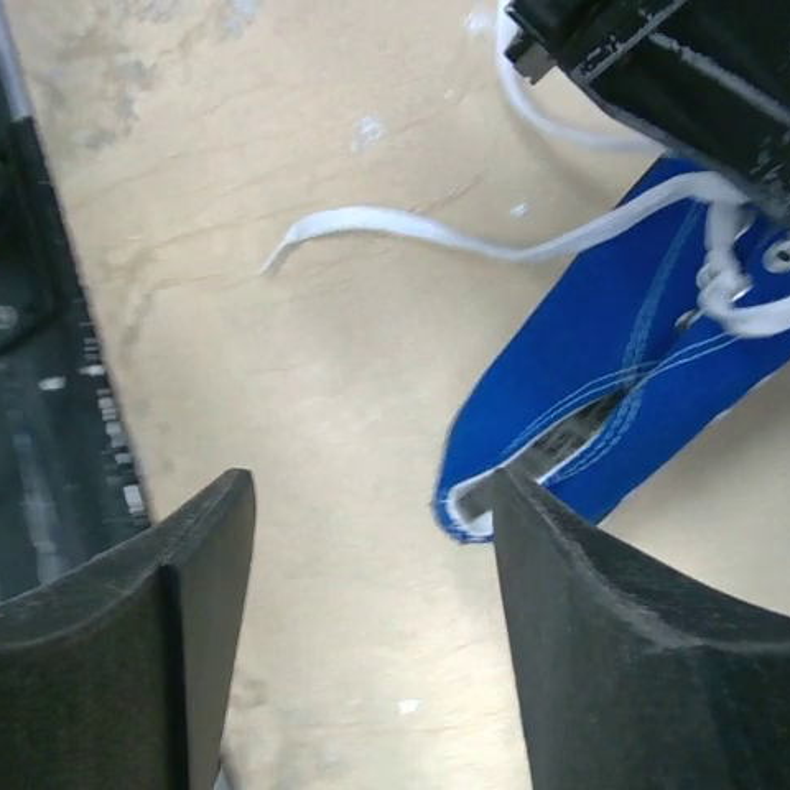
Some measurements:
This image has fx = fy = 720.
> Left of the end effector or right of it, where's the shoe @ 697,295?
right
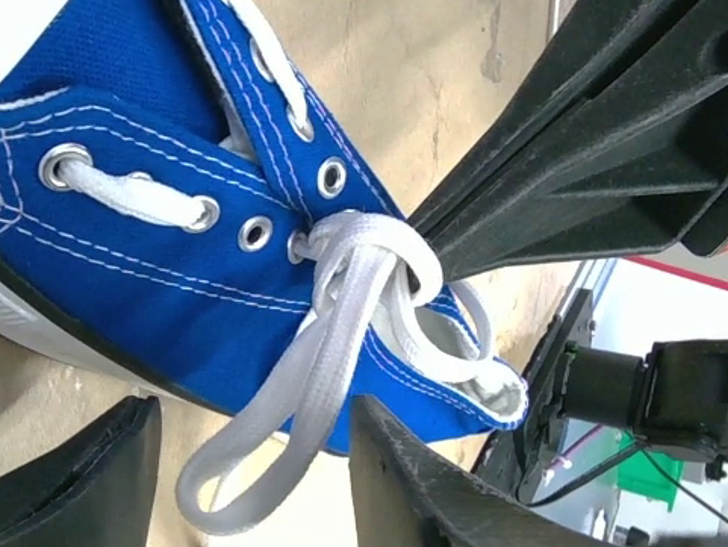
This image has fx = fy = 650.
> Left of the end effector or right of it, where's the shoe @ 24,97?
left
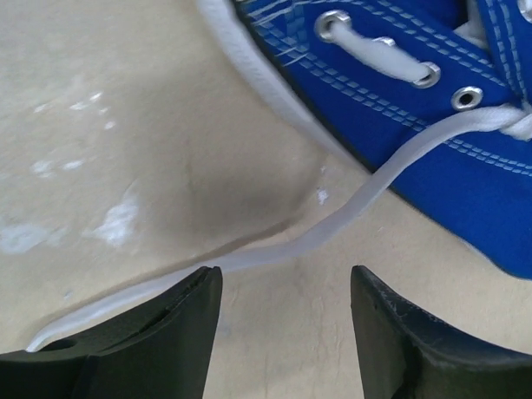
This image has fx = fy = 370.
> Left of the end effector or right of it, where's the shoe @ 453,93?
right
